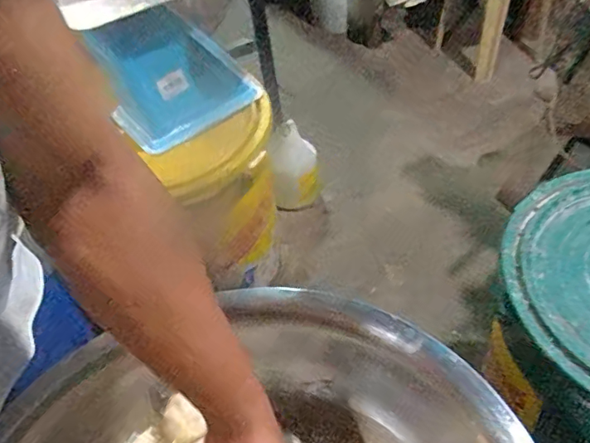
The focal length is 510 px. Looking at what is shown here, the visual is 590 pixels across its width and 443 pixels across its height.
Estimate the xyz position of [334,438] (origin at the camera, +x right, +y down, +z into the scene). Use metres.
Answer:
(0.046, 0.247, 0.563)

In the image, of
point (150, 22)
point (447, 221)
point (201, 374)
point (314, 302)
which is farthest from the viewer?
point (447, 221)

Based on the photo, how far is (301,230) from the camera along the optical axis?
1.634 m

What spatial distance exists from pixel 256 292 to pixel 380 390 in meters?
0.169

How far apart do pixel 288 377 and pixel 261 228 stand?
515 mm

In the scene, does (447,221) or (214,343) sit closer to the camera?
(214,343)

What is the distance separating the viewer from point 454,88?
2.041 meters

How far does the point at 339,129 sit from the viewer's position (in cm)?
213.1

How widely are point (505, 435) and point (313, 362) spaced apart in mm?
219

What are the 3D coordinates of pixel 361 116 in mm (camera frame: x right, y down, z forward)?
(281, -426, 2107)

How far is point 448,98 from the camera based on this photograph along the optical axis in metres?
1.972

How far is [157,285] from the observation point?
0.397 meters

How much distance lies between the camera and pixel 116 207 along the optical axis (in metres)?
0.377

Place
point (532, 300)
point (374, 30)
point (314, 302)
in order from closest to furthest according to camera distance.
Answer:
point (314, 302)
point (532, 300)
point (374, 30)

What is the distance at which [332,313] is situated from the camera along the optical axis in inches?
20.85

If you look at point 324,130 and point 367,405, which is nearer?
point 367,405

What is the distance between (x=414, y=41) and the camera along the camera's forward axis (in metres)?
2.148

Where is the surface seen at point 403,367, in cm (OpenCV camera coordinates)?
(11.0, 14.7, 49.5)

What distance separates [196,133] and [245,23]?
48.1 cm

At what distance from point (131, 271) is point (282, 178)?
3.564 ft

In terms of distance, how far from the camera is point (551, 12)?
1.748 meters

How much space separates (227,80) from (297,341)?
57.6cm

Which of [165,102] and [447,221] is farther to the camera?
[447,221]
